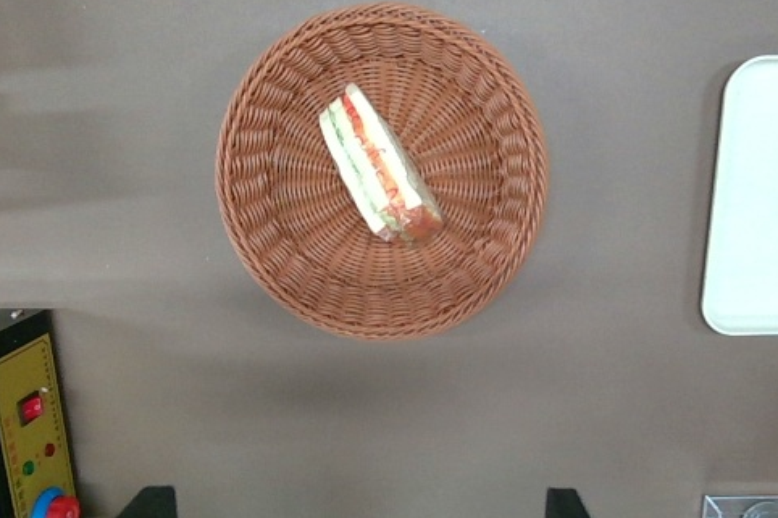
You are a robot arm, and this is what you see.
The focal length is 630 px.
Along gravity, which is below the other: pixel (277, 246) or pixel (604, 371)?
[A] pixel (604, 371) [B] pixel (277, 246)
A

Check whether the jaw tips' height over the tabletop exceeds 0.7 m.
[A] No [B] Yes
A

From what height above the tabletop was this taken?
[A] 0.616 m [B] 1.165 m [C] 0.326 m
A

